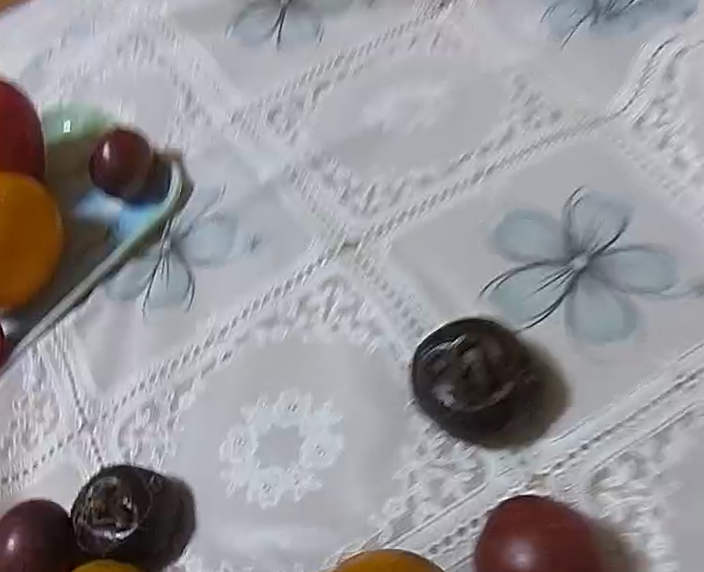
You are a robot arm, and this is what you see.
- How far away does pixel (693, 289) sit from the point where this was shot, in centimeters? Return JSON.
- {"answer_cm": 26.3}
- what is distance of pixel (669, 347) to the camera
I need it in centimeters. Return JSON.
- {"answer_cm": 24.9}
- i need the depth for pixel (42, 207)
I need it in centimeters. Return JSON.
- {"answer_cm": 33.1}
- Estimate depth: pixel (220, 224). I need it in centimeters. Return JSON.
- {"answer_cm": 33.4}
